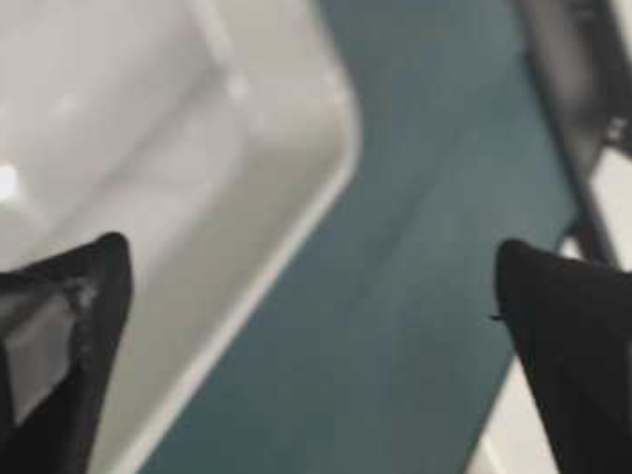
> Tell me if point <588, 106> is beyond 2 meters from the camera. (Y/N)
N
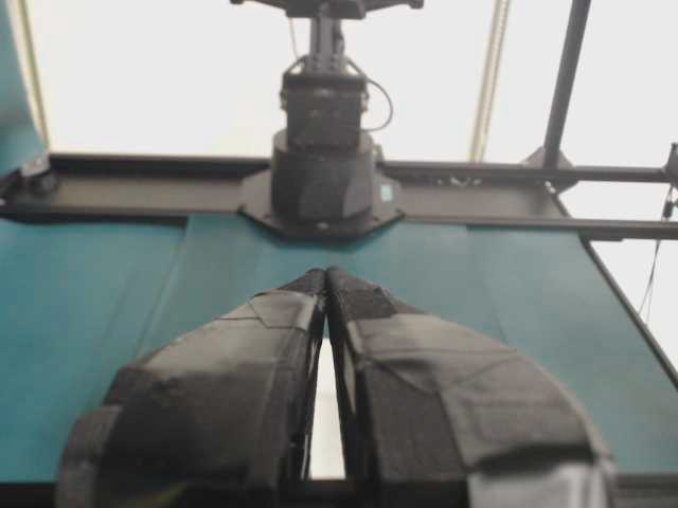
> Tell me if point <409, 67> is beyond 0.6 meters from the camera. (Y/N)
Y
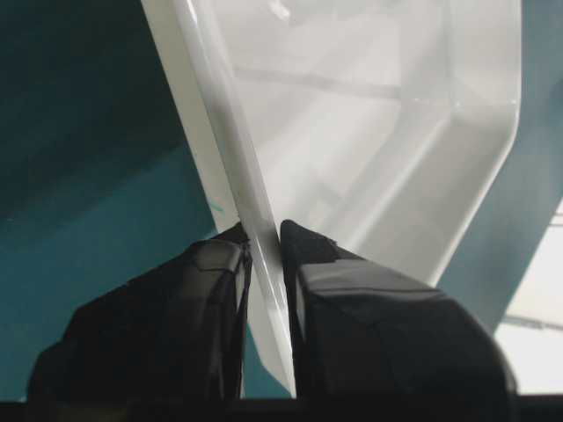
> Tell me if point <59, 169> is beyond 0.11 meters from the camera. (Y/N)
Y
